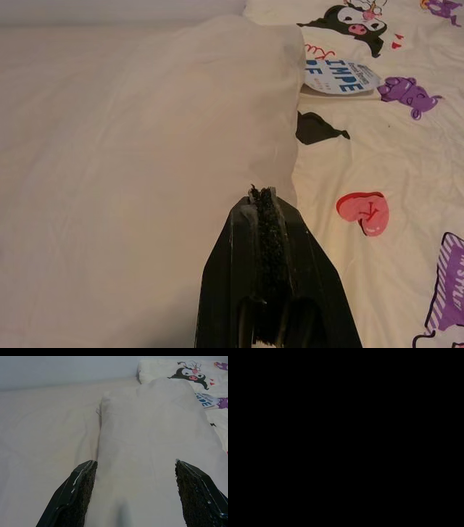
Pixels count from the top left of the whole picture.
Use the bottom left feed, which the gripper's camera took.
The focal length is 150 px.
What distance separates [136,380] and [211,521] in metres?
0.90

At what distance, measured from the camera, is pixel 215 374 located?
811 mm

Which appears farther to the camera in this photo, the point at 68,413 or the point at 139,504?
the point at 68,413

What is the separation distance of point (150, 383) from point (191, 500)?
18.34 inches

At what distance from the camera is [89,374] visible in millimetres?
831

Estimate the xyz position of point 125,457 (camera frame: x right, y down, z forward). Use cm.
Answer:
(2.3, 3.5, 31.4)

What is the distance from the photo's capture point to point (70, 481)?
0.08 meters

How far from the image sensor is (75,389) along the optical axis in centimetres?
81.5

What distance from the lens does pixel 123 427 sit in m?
0.37

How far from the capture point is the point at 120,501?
264mm

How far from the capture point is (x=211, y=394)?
0.69 meters

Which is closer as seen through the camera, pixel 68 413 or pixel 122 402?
pixel 122 402

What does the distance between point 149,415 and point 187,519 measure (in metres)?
0.31

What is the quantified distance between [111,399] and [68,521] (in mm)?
448

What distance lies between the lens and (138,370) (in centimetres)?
85.0

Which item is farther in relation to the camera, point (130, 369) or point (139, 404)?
point (130, 369)

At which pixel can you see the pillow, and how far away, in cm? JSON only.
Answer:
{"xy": [152, 438], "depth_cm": 32.9}

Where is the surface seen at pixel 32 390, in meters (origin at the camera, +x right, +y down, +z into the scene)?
(-0.478, -0.291, 0.832)
